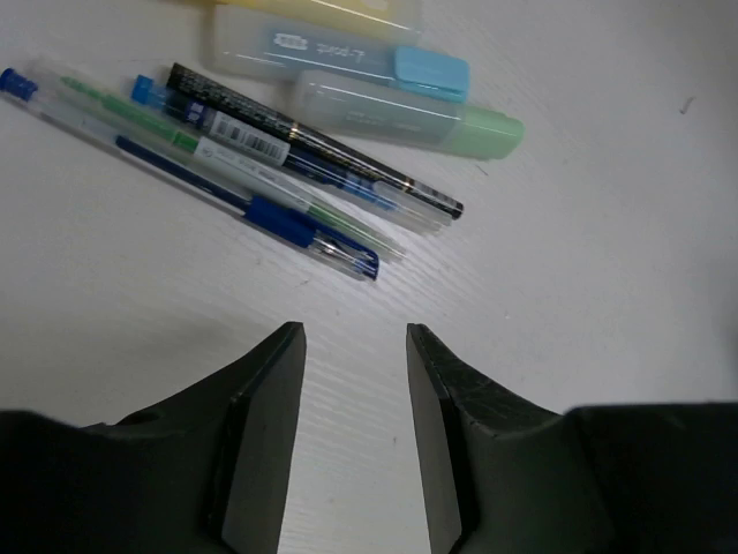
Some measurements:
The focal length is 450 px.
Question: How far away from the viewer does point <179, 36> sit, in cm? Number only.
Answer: 16.6

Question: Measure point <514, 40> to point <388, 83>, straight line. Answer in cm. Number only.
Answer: 10.1

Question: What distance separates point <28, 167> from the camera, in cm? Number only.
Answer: 14.7

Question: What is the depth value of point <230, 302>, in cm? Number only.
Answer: 18.1

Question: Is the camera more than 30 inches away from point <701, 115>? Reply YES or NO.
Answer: NO.

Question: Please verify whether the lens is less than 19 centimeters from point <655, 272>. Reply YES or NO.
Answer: NO.

